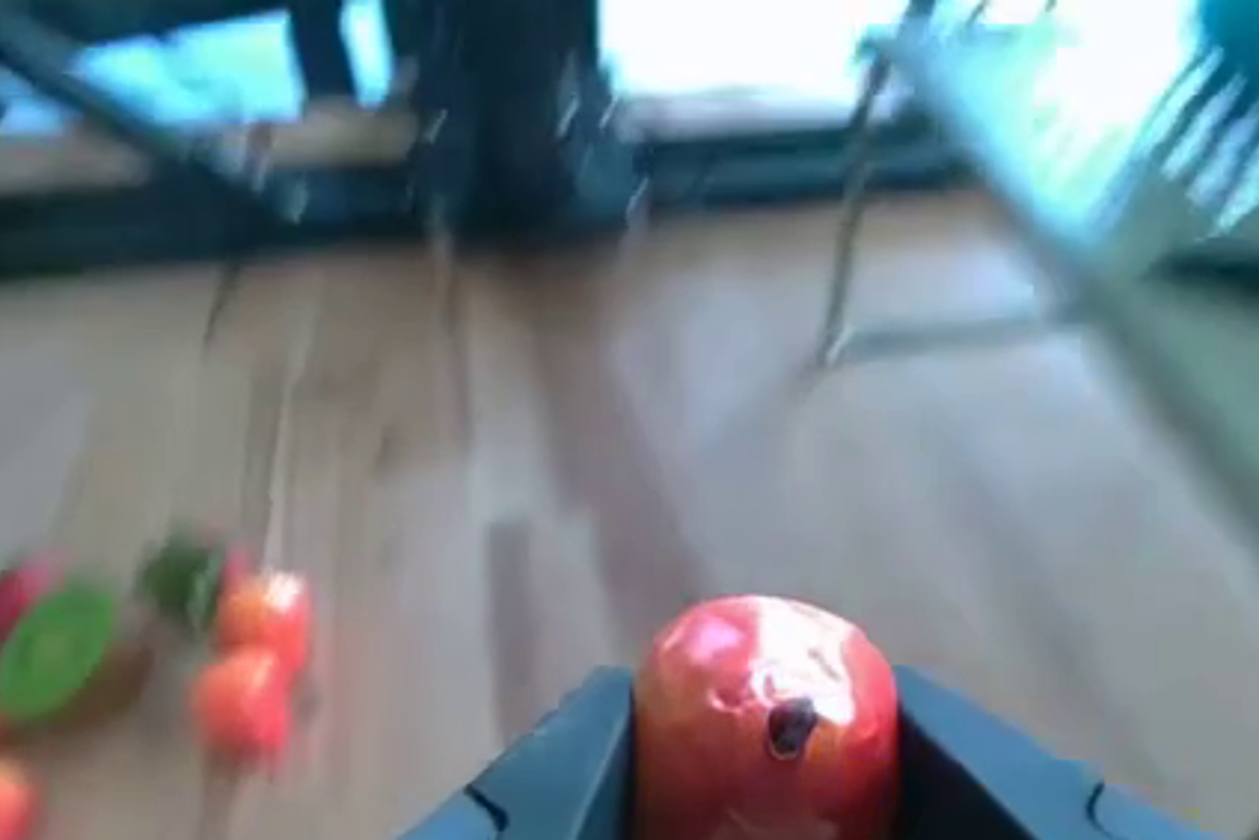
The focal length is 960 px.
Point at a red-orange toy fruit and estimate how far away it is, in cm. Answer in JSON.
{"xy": [242, 693], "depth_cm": 31.4}
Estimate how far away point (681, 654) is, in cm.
9.4
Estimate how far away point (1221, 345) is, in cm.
23.7
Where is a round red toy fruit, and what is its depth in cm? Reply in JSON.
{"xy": [761, 681], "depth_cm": 8.9}
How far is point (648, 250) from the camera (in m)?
0.539
